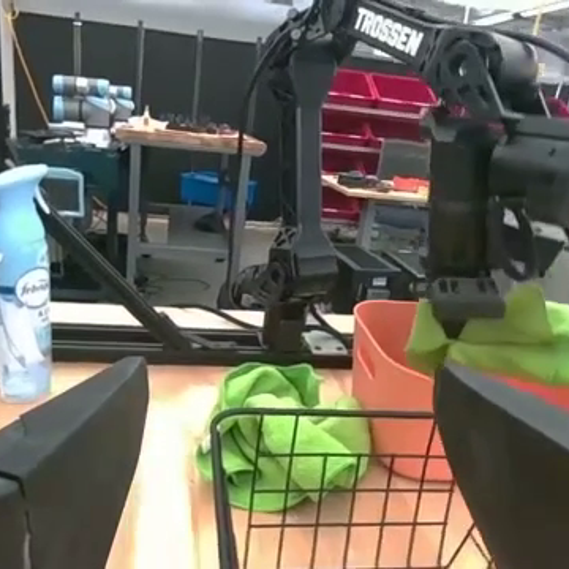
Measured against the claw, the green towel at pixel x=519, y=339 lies right.
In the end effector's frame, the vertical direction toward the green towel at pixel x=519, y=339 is down.
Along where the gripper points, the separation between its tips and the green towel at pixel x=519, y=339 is 11.0 in.
